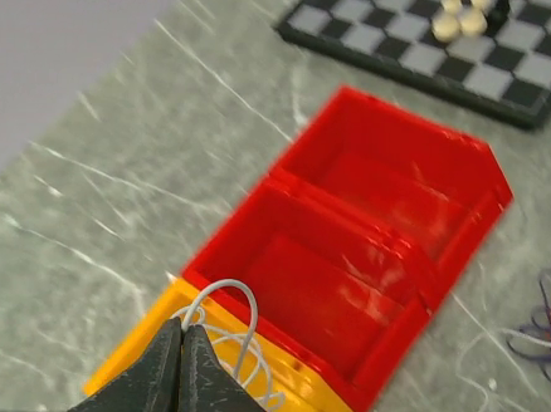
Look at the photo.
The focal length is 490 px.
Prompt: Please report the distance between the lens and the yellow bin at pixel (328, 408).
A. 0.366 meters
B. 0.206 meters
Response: A.

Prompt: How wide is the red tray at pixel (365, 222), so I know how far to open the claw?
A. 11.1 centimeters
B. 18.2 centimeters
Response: B.

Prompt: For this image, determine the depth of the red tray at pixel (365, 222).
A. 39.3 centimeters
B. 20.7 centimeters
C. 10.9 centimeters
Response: A.

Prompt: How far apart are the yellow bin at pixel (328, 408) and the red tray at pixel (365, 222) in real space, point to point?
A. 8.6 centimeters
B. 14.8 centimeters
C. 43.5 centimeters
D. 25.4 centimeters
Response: B.

